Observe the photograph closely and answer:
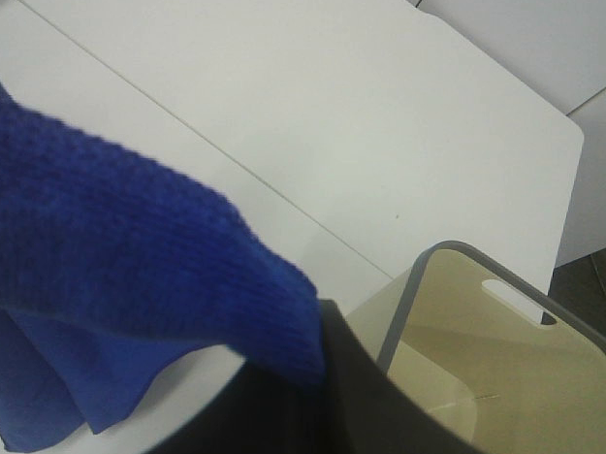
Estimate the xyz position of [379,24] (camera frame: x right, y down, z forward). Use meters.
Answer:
(0.139, -0.367, 0.875)

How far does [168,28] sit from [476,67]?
58.0 cm

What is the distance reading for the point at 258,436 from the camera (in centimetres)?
6.6

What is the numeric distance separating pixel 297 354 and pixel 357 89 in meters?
0.75

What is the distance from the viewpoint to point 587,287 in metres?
1.90

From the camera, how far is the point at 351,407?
7.4cm

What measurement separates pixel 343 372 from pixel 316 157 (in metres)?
0.64

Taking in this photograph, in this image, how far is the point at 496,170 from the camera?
84.0 cm

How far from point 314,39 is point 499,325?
1.739 feet

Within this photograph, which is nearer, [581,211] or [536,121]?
[536,121]

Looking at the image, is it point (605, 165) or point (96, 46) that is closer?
point (96, 46)

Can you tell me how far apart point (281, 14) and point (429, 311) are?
0.53 meters

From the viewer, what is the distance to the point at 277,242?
0.63 meters

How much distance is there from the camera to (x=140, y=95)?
63.7 cm

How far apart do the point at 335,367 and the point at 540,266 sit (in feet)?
2.62

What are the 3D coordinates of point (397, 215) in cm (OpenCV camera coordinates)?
(14.0, -1.7, 72.1)

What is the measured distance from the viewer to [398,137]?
78.4cm

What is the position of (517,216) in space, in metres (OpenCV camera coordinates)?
(0.357, -0.017, 0.814)

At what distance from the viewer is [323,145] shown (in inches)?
28.35

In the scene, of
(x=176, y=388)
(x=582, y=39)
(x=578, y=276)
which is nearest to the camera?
(x=176, y=388)

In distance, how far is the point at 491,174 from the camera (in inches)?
32.69

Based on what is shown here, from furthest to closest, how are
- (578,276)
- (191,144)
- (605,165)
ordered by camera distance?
(578,276), (605,165), (191,144)
